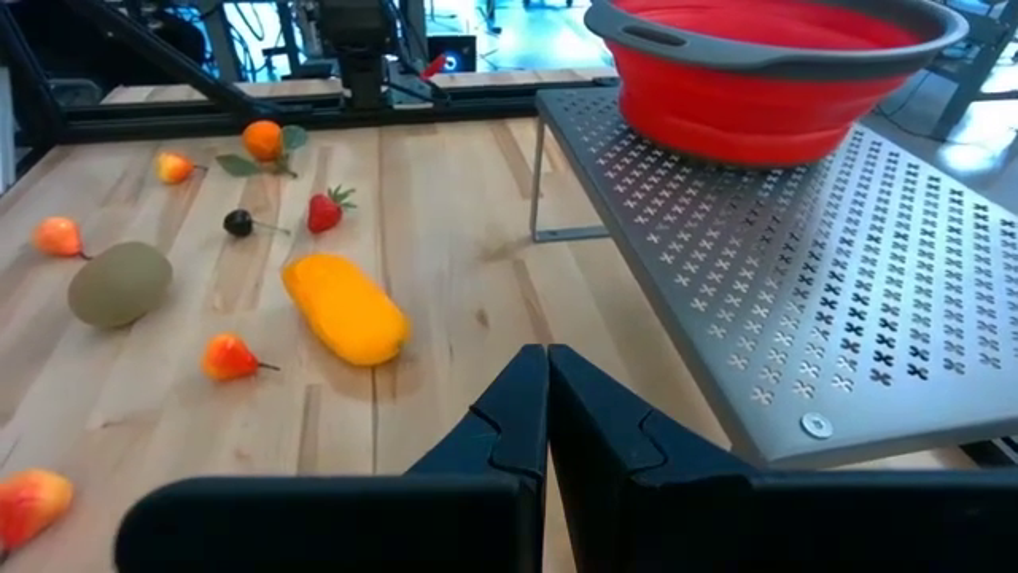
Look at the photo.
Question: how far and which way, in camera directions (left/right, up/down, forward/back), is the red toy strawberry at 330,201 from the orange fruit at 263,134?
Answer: Right 0.10 meters; down 0.09 meters; back 0.08 meters.

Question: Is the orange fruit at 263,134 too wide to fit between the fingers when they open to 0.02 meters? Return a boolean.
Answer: True

